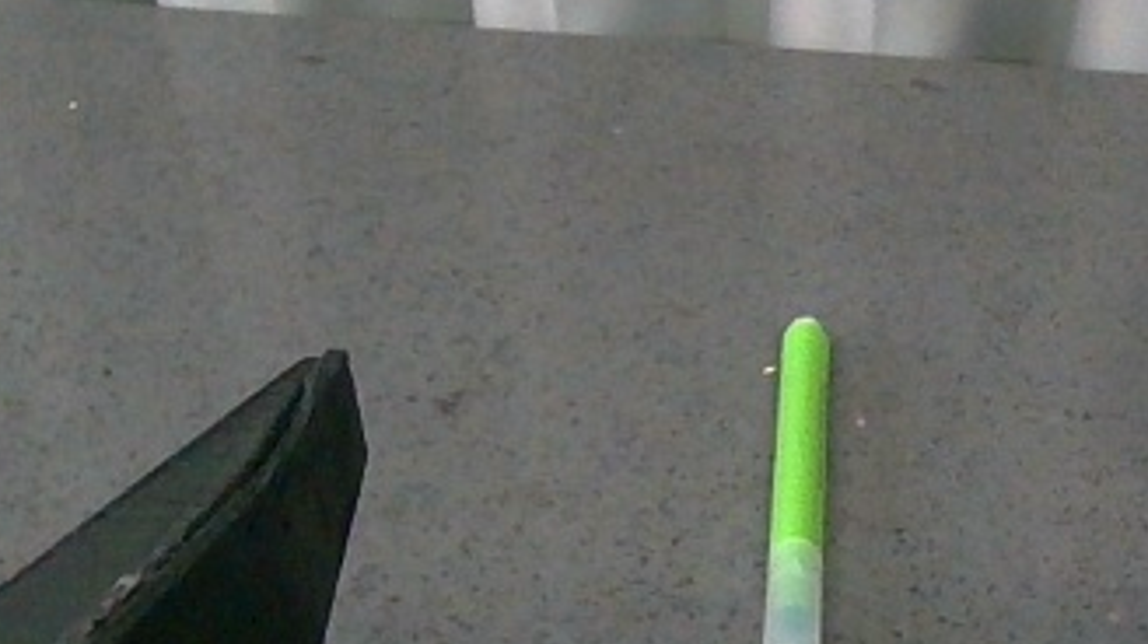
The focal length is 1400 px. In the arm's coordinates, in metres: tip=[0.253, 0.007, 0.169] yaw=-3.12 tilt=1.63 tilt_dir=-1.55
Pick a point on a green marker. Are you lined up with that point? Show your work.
Green marker: pixel (803, 372)
Going straight down, the gripper lands: below the image
Gap right in the image ≈ 0.006 m
Gap up in the image ≈ 0.297 m
Image right, in the arm's axes = (cos(yaw), sin(yaw)) = (cos(-3.12), sin(-3.12)) = (-1.000, -0.022)
Image up, in the arm's axes = (-sin(yaw), cos(yaw)) = (0.022, -1.000)
Move = gap right · image right + gap up · image up = 0.006 · (-1.000, -0.022) + 0.297 · (0.022, -1.000) = (0.001, -0.297) m
Goal = tip + move = (0.253, 0.007) + (0.001, -0.297) = (0.254, -0.290) m
Length of the move = √(0.001² + (-0.297)²) = 0.297 m
Lined up (within 0.02 m)? 0.297 ≥ 0.02, so no
